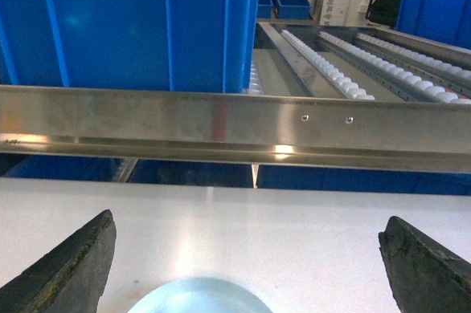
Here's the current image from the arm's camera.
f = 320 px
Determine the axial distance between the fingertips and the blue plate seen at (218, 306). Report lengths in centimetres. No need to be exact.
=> 14 centimetres
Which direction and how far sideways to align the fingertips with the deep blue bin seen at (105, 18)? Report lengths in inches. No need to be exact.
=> 6 inches left
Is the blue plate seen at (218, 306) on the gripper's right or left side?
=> Left
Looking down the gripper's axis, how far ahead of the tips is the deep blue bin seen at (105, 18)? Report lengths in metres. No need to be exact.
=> 0.31 metres
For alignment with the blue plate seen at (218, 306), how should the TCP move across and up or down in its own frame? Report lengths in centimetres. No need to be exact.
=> 1 centimetre left, 26 centimetres down
